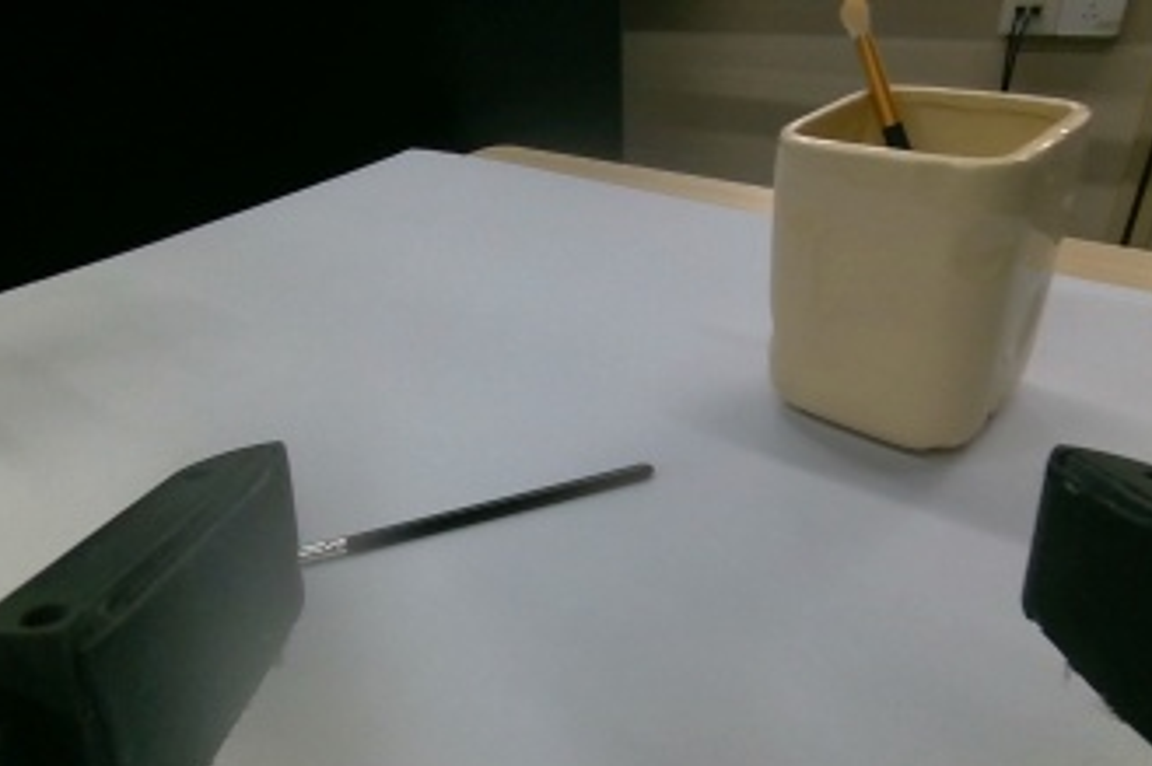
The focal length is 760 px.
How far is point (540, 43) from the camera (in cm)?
122.8
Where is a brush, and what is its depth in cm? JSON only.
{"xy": [866, 47], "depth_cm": 28.4}
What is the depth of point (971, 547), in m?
0.243
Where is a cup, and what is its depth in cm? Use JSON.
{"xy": [915, 232], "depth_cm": 23.4}
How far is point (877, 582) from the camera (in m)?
0.236
